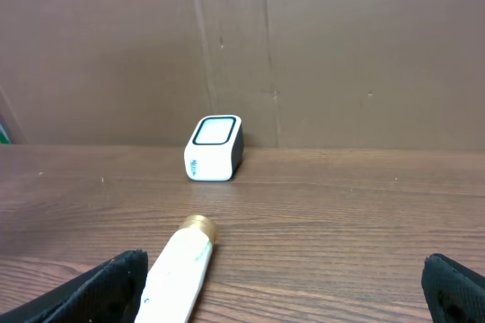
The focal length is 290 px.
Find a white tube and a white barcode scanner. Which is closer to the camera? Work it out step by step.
White tube: at (174, 281), depth: about 28.8 cm
White barcode scanner: at (214, 148), depth: about 52.3 cm
Comparison: 28.8 < 52.3
Answer: white tube
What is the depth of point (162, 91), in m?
0.680
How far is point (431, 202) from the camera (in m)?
0.435
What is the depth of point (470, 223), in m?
0.385
